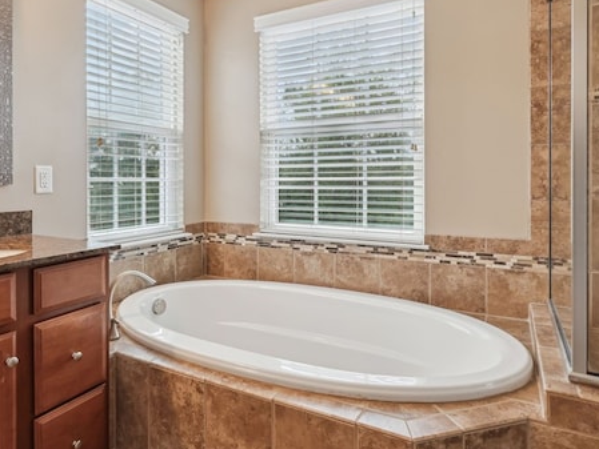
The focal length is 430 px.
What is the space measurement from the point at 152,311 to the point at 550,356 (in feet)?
5.83

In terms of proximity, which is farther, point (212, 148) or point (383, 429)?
point (212, 148)

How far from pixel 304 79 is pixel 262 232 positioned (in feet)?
3.28

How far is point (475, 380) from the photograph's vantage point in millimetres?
1393

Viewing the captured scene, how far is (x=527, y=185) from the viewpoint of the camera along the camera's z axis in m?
2.10

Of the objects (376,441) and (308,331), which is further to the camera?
(308,331)

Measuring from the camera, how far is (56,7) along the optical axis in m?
1.91

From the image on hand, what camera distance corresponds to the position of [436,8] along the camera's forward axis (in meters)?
2.22

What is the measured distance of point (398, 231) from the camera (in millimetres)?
2413

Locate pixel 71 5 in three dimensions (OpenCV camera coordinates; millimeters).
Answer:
(-1117, -1070, 1975)

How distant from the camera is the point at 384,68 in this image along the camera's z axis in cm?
236

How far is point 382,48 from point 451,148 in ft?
2.23

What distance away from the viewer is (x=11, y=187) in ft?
5.76

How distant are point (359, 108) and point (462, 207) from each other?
0.79m

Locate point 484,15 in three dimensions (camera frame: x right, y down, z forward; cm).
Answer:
(91, -104, 212)

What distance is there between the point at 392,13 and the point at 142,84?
4.87 feet

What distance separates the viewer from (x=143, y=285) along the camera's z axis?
2506 mm

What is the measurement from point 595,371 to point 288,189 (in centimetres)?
179

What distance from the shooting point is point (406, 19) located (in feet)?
7.53

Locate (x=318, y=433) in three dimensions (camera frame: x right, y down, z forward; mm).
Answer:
(52, 620, 1293)

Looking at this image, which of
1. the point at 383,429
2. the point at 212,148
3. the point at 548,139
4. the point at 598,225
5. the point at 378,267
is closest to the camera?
the point at 383,429

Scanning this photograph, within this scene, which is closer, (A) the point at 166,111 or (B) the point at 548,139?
(B) the point at 548,139

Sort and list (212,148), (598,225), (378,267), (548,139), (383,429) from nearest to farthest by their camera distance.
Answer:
(383,429), (598,225), (548,139), (378,267), (212,148)
